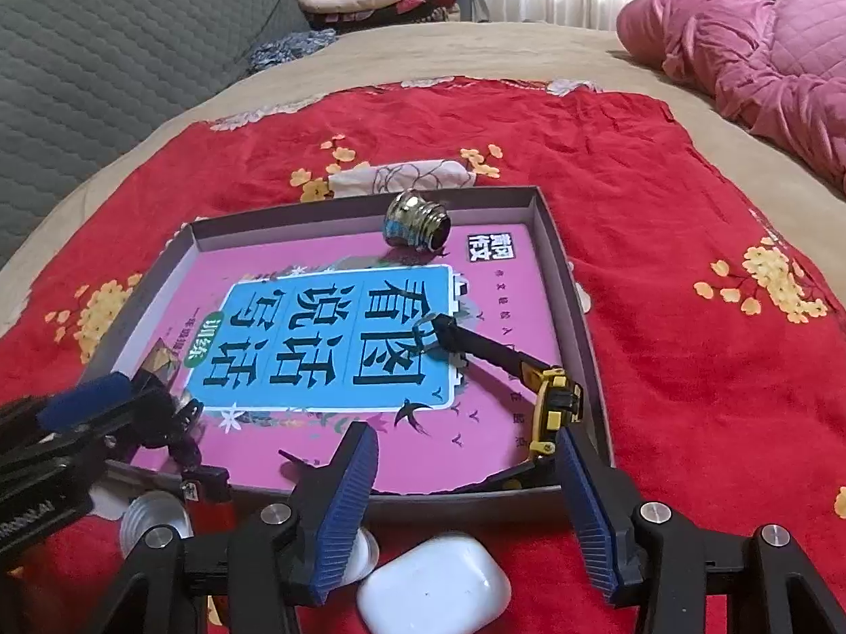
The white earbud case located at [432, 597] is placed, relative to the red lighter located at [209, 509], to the right in this shot.
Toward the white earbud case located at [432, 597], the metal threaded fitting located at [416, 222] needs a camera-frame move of 2 cm to the right, 17 cm down and 13 cm back.
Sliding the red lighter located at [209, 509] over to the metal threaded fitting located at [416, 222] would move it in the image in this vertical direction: up.
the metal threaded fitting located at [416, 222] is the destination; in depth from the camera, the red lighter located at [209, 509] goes farther
